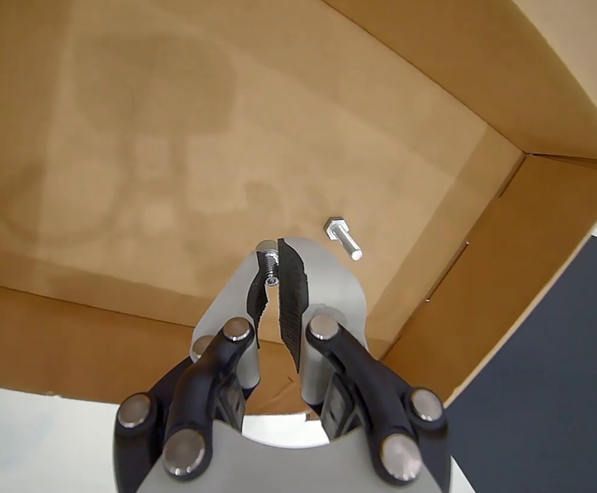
depth from camera for pixel (33, 459)
Give it in cm. Roughly is fine. Don't use digits.
Answer:
Twenty-two centimetres
What is the depth value of pixel (481, 34)? Give it in cm. Roughly is fine. Don't use digits.
Answer:
Eleven centimetres
For this image, determine the depth of pixel (463, 350). Give it in cm. Roughly is fine. Don't use digits.
Answer:
Nineteen centimetres
please estimate depth for pixel (242, 228)
Give it in cm. Roughly is fine. Don't use digits.
Answer:
Seventeen centimetres
